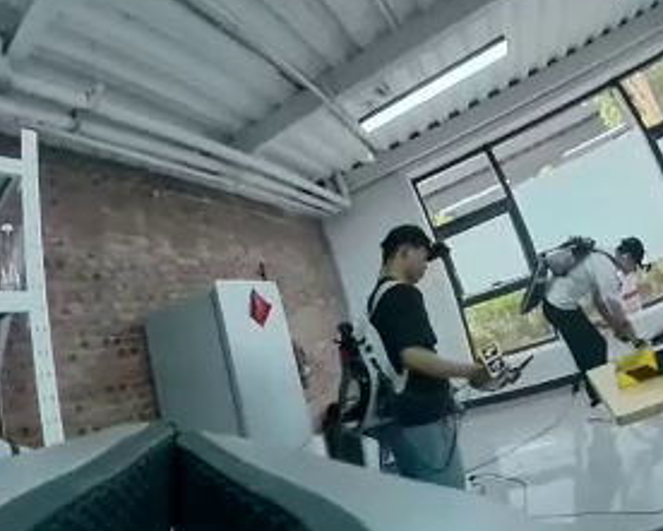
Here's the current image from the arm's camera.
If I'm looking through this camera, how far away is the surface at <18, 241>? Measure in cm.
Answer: Approx. 74 cm.
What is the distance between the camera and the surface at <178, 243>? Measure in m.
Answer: Approx. 2.18 m.
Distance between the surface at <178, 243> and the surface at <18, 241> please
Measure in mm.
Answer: Approx. 1447 mm.
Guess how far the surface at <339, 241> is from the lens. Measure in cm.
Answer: Approx. 453 cm.
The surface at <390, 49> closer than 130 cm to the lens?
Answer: No.
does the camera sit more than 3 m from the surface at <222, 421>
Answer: No.
